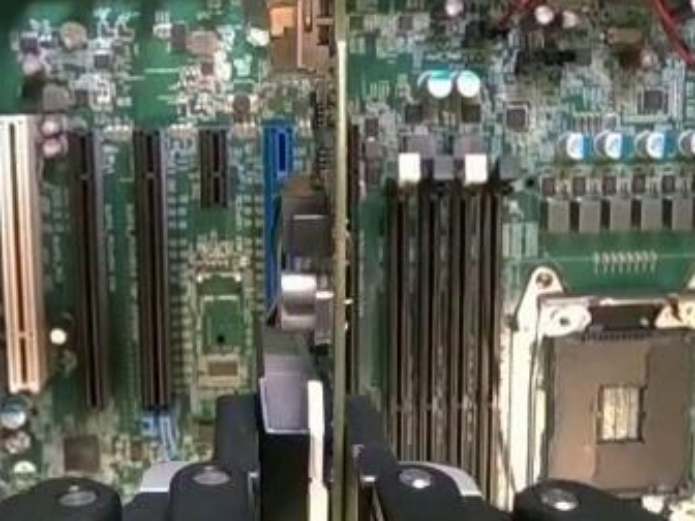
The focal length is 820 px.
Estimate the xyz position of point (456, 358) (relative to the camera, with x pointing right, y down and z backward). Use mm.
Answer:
(35, 32, -276)

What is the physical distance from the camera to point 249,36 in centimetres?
25.1

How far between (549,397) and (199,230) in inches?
5.12

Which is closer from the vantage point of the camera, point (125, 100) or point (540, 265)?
point (125, 100)

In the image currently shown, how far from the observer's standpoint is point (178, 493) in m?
0.108

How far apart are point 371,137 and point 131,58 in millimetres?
81

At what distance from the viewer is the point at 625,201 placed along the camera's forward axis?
275mm

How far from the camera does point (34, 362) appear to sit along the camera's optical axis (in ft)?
0.796

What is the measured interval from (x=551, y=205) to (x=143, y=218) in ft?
0.426

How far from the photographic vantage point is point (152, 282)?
0.821 ft

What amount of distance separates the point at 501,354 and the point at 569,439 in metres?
0.039

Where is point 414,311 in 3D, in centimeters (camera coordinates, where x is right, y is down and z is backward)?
(2.1, 1.6, -27.5)

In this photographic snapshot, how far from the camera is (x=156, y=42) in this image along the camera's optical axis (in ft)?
0.812

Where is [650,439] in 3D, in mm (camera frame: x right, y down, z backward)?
(102, 60, -297)

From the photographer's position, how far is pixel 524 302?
281 mm

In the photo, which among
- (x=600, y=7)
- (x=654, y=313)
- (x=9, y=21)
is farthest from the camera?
(x=654, y=313)

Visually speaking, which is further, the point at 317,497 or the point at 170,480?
the point at 317,497

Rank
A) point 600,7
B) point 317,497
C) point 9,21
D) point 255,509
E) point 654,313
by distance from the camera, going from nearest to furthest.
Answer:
point 255,509, point 317,497, point 9,21, point 600,7, point 654,313

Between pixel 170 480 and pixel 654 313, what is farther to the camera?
pixel 654 313

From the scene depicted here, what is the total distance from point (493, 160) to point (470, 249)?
0.030 meters

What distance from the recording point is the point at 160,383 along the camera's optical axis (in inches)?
10.17

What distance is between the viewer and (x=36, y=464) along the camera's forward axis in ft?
0.861

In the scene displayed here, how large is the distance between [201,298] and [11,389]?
0.066 meters
